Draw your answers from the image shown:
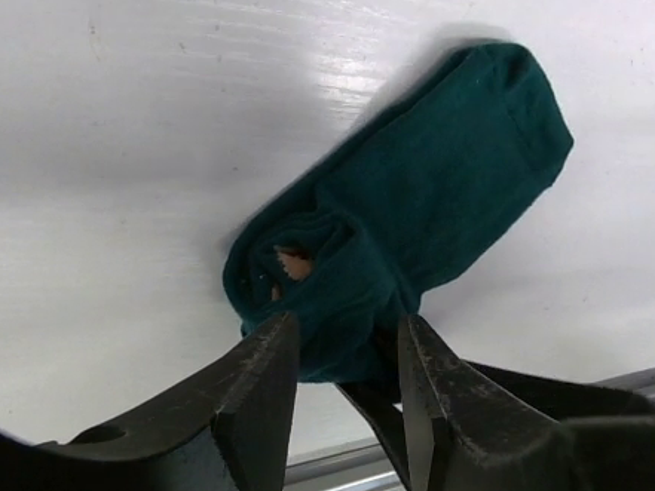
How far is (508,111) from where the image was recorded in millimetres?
213

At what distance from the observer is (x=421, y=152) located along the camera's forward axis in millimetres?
206

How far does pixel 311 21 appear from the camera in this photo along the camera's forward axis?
6.74 inches

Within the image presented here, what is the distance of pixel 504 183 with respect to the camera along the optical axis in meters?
0.230

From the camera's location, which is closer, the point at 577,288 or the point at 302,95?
the point at 302,95

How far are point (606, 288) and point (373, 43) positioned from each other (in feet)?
0.728

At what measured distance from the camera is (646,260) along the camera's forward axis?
325mm

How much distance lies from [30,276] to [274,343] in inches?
3.76

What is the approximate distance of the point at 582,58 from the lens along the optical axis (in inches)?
8.70

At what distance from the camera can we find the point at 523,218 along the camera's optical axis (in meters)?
0.259

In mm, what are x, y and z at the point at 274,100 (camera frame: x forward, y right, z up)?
(180, -16, 44)

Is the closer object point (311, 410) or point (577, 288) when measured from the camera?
point (311, 410)

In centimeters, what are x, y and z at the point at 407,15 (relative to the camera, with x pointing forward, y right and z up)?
(18.2, 2.5, 7.2)

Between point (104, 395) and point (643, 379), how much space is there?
381mm

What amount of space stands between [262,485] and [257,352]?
0.086 ft

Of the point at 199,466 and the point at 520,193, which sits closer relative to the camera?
the point at 199,466

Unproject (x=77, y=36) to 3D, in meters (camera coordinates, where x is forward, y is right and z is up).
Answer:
(0.150, -0.062, 0.052)

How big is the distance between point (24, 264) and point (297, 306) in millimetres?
83

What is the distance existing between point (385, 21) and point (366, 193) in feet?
0.187

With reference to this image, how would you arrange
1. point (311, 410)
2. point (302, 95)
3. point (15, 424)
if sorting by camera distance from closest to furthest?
point (302, 95)
point (15, 424)
point (311, 410)

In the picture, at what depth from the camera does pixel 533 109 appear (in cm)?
21.7

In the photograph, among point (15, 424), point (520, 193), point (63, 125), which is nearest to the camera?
point (63, 125)

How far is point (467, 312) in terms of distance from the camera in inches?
11.02
